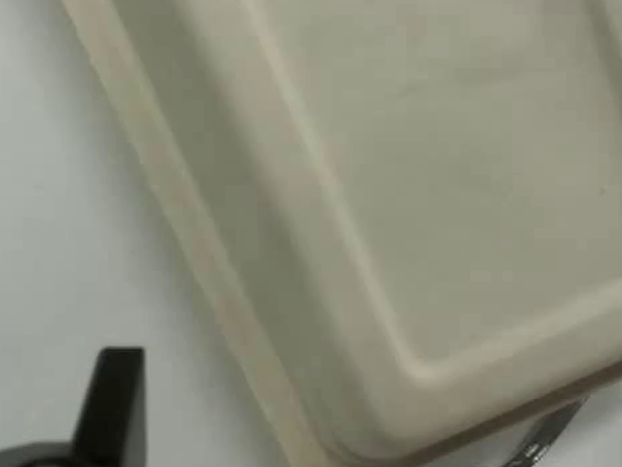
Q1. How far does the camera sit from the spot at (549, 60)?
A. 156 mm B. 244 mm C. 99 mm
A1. B

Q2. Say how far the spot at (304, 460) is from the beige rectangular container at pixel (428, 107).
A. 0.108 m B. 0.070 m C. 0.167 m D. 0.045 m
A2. A

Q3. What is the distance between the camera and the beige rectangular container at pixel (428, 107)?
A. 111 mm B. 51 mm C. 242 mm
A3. C

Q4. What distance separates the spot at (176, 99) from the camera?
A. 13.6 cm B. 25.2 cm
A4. B

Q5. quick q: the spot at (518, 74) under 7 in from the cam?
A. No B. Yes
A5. A

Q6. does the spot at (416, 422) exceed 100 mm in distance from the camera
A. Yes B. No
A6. A

